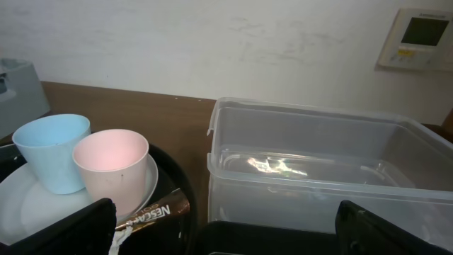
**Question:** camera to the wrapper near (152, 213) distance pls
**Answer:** roughly 265 mm

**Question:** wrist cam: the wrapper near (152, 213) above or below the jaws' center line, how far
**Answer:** down by 130 mm

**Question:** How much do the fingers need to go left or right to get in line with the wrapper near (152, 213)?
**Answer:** left by 84 mm

